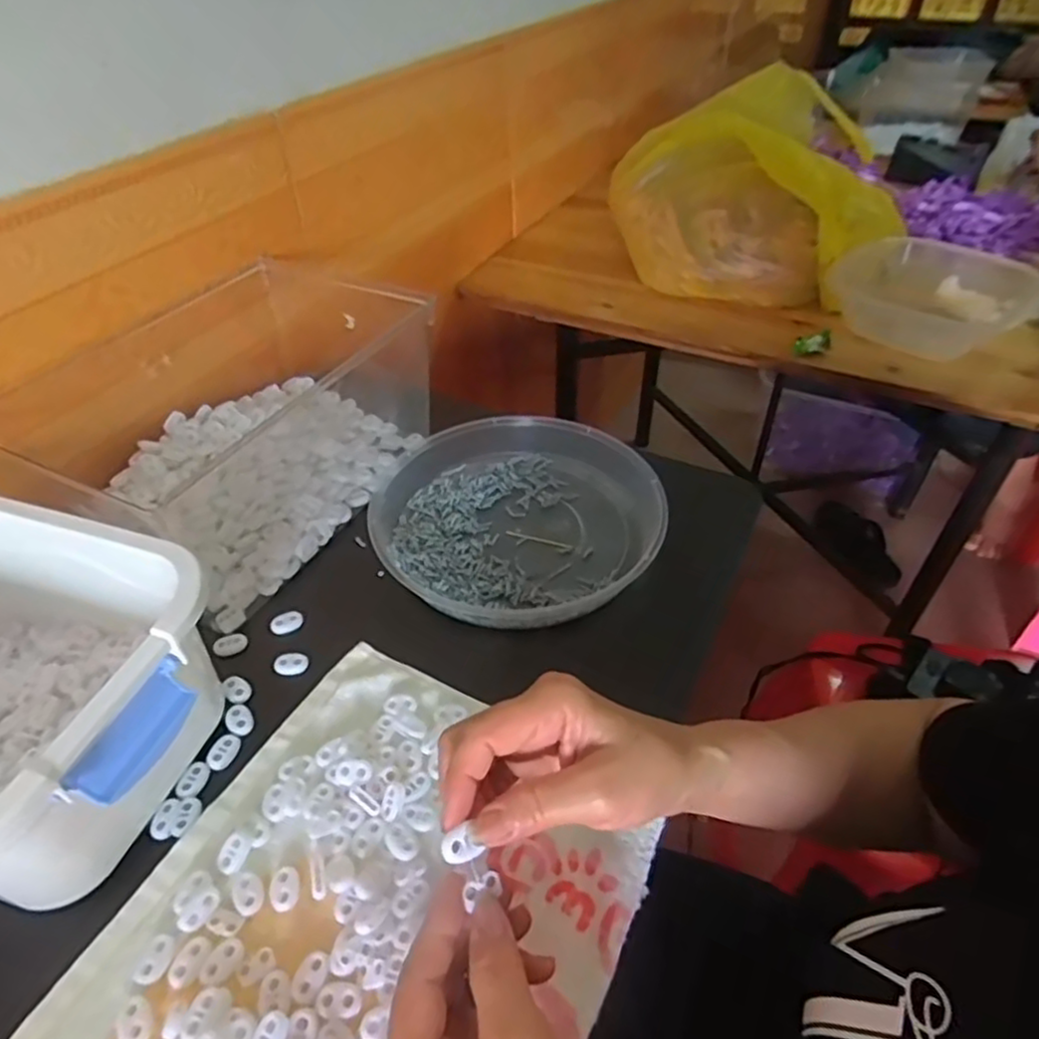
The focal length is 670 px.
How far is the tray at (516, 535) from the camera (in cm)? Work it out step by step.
Edge pixels: (366, 521), (668, 521)
True size: about 25.0 cm
Size in the image = 668 - 366 = 302 px
Distance = focal length * true size / size in the image = 670 * 25.0 / 302 = 55.5 cm
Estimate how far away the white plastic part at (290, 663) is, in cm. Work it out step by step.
Edge pixels: (272, 664), (309, 664)
True size: about 2.6 cm
Size in the image = 309 - 272 = 37 px
Distance = focal length * true size / size in the image = 670 * 2.6 / 37 = 47.1 cm
